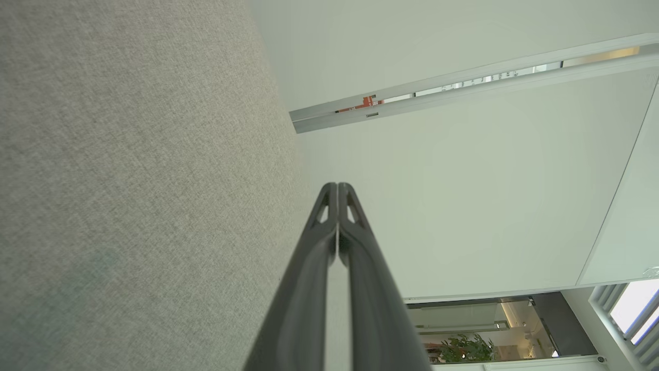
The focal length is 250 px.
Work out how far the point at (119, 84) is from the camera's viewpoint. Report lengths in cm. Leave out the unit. 14.5
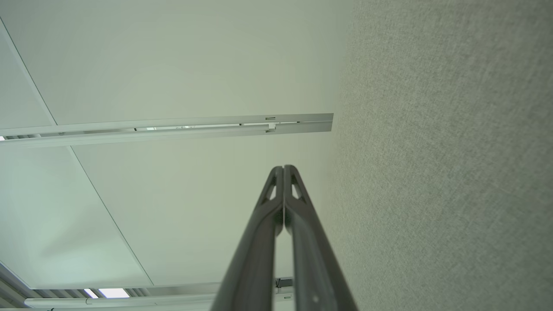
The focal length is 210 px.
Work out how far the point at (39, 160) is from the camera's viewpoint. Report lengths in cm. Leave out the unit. 77.1
